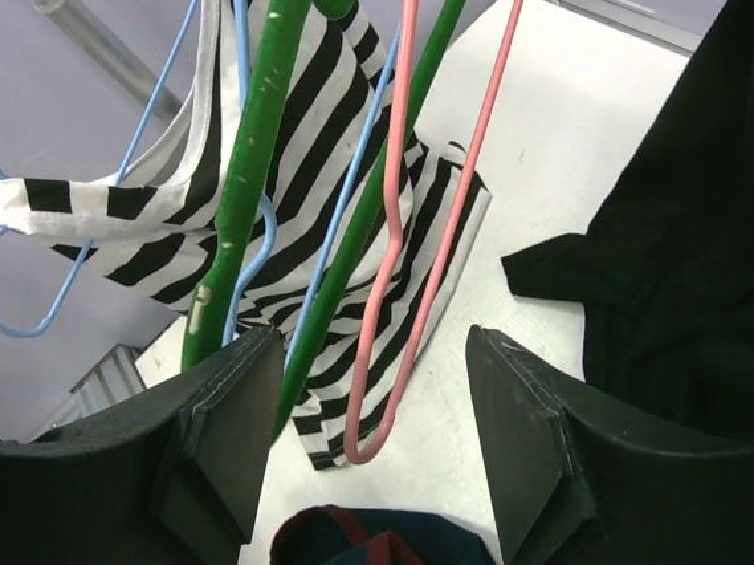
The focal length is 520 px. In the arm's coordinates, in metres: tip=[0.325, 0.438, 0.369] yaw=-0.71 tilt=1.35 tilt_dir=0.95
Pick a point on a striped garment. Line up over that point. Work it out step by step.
Striped garment: pixel (150, 226)
Where the gripper would land: (523, 462)
Gap right in the image: about -0.175 m
Gap up in the image: about 0.115 m
Image right, in the arm's axes = (cos(yaw), sin(yaw)) = (cos(-0.71), sin(-0.71)) = (0.758, -0.652)
Image up, in the arm's axes = (-sin(yaw), cos(yaw)) = (0.652, 0.758)
Move = gap right * image right + gap up * image up = -0.175 * (0.758, -0.652) + 0.115 * (0.652, 0.758) = (-0.058, 0.201) m
Target = tip + move = (0.325, 0.438) + (-0.058, 0.201) = (0.267, 0.639) m
Length of the move = sqrt((-0.058)^2 + 0.201^2) = 0.209 m
Lined up before moving (within 0.02 m)? 0.209 >= 0.02, so no
